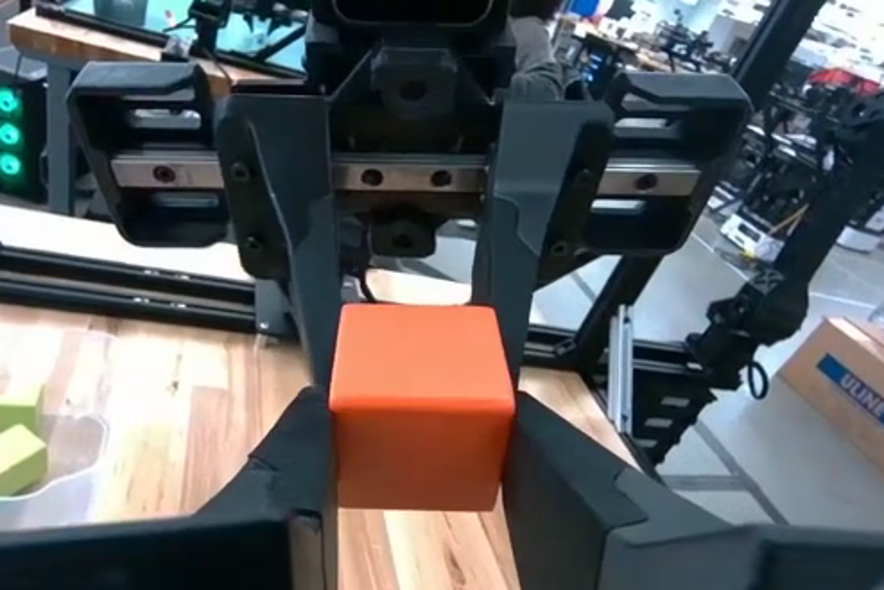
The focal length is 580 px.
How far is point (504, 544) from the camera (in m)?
0.50
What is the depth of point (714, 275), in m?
3.92
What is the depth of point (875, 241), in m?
4.50
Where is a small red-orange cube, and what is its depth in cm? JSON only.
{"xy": [422, 399], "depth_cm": 9.7}
